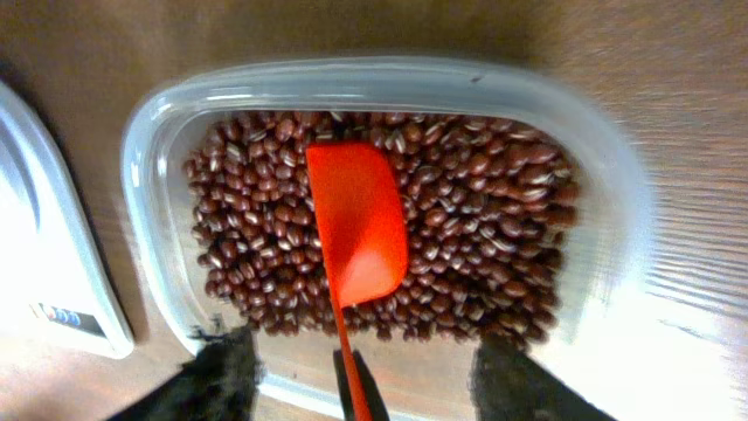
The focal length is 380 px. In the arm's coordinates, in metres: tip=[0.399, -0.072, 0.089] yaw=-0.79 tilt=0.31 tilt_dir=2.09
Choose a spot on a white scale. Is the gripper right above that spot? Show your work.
White scale: pixel (61, 309)
Where the gripper would land: (412, 258)
Offset right in the image ≈ -0.274 m
Offset up in the image ≈ -0.104 m
Image right, in the arm's axes = (cos(yaw), sin(yaw)) = (cos(-0.79), sin(-0.79)) = (0.704, -0.710)
Image up, in the arm's axes = (-sin(yaw), cos(yaw)) = (0.710, 0.704)
Move = offset right * image right + offset up * image up = -0.274 * (0.704, -0.710) + (-0.104) * (0.710, 0.704) = (-0.267, 0.121) m
Goal = tip + move = (0.399, -0.072) + (-0.267, 0.121) = (0.132, 0.049) m
Distance to move = sqrt((-0.267)^2 + 0.121^2) = 0.293 m
Lined up (within 0.02 m)? 0.293 >= 0.02, so no
